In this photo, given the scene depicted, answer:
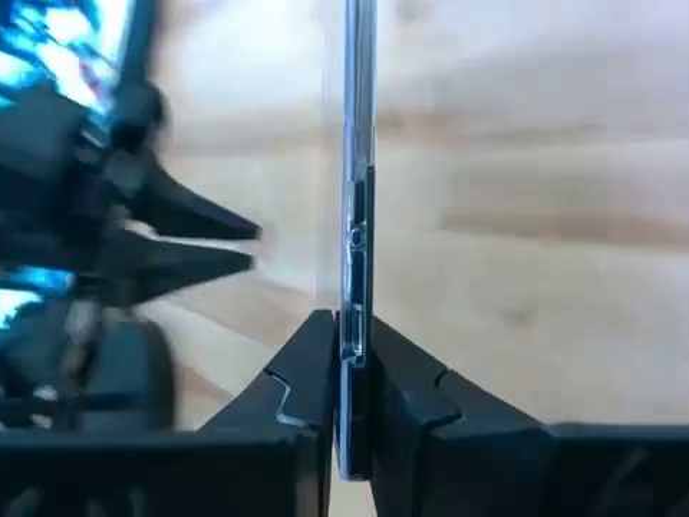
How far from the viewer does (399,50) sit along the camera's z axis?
269 millimetres

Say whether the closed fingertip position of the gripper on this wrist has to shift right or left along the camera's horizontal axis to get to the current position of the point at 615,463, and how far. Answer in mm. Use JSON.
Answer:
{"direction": "right", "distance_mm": 19}

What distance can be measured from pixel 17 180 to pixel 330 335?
0.183m

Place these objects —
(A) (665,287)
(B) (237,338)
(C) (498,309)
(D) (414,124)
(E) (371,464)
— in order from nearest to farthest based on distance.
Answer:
(E) (371,464) → (A) (665,287) → (C) (498,309) → (D) (414,124) → (B) (237,338)

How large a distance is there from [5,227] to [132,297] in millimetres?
70

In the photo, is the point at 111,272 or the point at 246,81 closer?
the point at 111,272

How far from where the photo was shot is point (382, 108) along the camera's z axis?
273 mm

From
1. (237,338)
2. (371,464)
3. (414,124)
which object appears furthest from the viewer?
(237,338)

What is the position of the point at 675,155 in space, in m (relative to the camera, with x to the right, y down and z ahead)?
(0.119, -0.037, 0.177)

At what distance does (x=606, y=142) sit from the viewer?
19.3 cm

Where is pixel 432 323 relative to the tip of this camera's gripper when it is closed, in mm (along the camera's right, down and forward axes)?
(41, 13, 123)

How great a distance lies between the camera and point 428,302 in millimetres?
235

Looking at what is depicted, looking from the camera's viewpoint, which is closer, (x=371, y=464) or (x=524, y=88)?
(x=371, y=464)

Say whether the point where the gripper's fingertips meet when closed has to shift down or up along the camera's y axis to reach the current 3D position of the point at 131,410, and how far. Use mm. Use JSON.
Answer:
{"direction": "down", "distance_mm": 112}

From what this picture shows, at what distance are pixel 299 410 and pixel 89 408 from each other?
0.424 meters

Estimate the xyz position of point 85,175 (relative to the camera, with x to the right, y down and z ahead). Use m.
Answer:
(-0.133, -0.043, 0.229)

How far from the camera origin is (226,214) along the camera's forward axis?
0.260 m

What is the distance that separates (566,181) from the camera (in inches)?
7.90

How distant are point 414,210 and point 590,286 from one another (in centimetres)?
9.2

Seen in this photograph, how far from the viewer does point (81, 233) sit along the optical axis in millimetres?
226

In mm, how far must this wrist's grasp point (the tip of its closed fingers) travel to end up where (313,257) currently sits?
187

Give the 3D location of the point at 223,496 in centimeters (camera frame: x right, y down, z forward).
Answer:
(-0.9, 1.8, 3.4)

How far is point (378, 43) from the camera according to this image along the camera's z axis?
0.281 meters

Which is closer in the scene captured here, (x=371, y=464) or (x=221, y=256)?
(x=371, y=464)

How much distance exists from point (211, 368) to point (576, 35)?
30.8 cm

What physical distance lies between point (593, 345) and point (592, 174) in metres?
0.068

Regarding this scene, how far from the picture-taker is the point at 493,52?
9.09 inches
